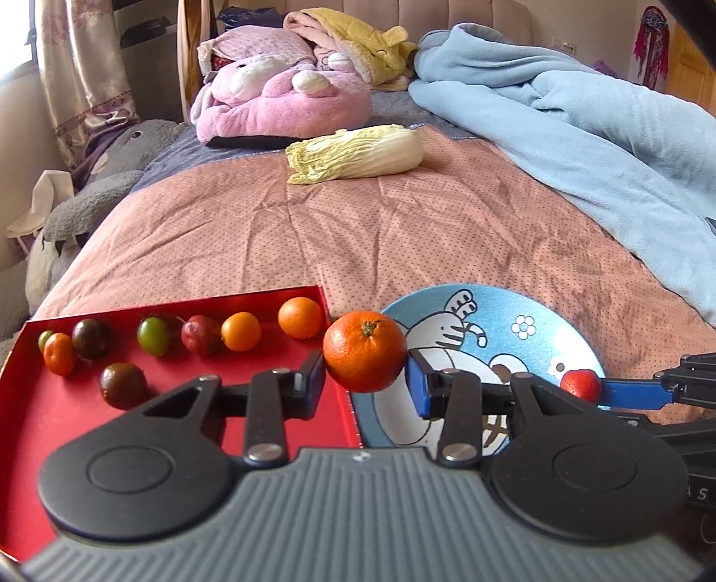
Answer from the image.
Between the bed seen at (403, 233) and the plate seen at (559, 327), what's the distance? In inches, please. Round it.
8
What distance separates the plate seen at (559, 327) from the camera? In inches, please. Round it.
10
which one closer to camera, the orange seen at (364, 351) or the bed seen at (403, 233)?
orange
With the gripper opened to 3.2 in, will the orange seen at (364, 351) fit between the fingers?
yes
